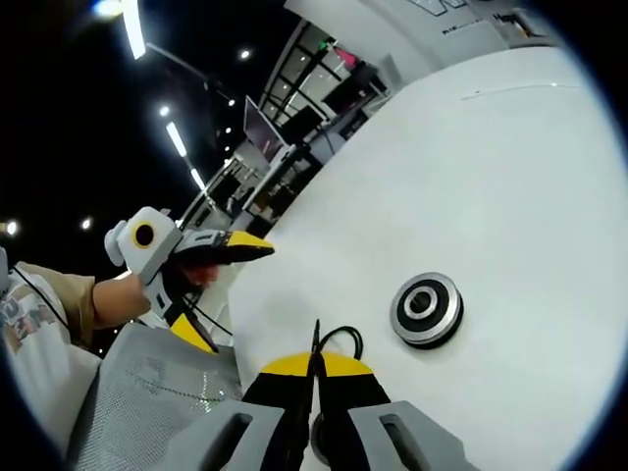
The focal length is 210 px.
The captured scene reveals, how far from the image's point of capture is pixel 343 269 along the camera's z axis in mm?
208

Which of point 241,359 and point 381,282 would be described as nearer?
point 381,282

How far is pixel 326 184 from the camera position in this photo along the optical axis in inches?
18.10

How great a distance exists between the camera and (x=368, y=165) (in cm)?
34.9

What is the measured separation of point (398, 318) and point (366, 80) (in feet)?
7.815

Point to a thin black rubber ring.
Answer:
(340, 337)

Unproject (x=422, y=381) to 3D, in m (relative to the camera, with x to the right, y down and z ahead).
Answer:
(0.058, 0.072, 0.085)

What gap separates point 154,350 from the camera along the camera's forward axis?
19.5 centimetres

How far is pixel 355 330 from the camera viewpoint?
143 mm

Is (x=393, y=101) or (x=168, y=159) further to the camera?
(x=168, y=159)

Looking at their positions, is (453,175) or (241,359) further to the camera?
(241,359)

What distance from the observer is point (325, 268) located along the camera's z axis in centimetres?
23.6

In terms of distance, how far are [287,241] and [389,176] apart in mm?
225

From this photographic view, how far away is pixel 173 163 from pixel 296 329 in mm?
3906

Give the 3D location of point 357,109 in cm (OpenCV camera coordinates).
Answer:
(40.7, -138.5, 169.3)

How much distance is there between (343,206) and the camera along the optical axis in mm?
310

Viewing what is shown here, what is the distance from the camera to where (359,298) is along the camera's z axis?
0.544 feet

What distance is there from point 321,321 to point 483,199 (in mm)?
177
